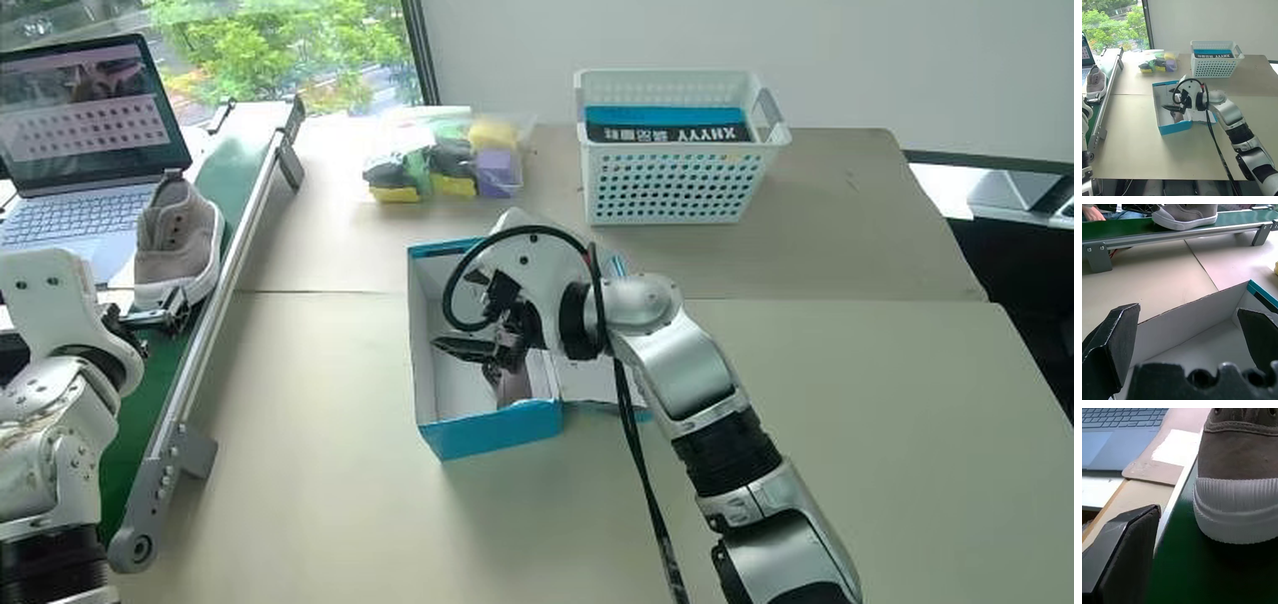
Of pixel (x=1236, y=517) and pixel (x=1128, y=433), the more remote from the camera is pixel (x=1128, y=433).
Pixel (x=1183, y=451) appears at a camera distance of 310 millimeters.
Looking at pixel (x=1196, y=560) and pixel (x=1182, y=462), what sits nearer the lens is pixel (x=1196, y=560).
Relative to the camera, pixel (x=1264, y=433) sits at a depth of 150 millimeters.
Measured from the camera, pixel (x=1212, y=485) is 152 millimeters away.
